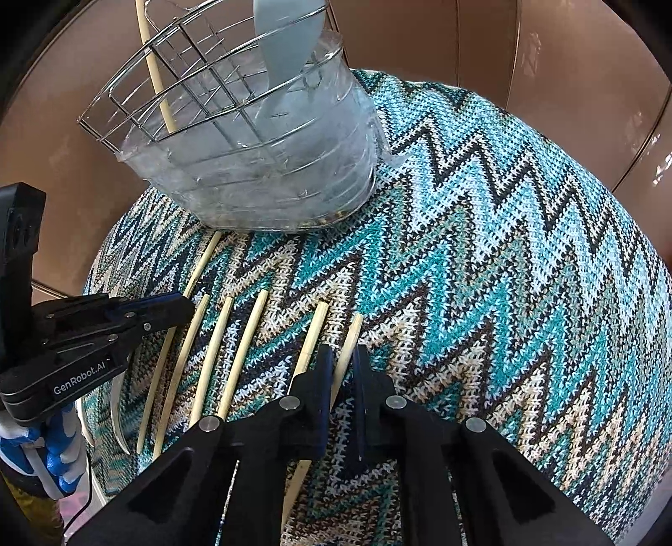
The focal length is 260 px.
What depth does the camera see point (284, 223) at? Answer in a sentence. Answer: The range from the camera to point (284, 223) is 5.7 in.
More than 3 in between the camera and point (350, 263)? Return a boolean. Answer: true
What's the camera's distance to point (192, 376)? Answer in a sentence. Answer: Relative to the camera, point (192, 376) sits at a depth of 5.6 in.
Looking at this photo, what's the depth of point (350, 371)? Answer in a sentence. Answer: The estimated depth of point (350, 371) from the camera is 4.9 in.
